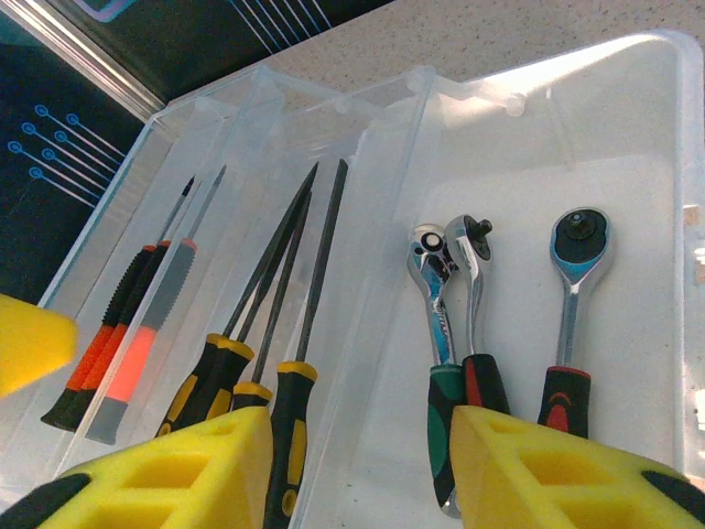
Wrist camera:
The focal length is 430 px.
* **measured depth of the spot at (x=658, y=152):** 21.9 cm
* **the spot at (x=120, y=328) camera distance:** 20.8 cm
* **depth at the spot at (x=578, y=420):** 17.3 cm
* **depth margin the spot at (x=29, y=98) over the spot at (x=687, y=84):** 51.0 cm
* **sensor-to-spot at (x=132, y=484) distance:** 6.5 cm
* **real distance the spot at (x=578, y=420) to the spot at (x=658, y=152):** 14.5 cm
* **camera-to-spot at (x=183, y=81) distance:** 72.1 cm
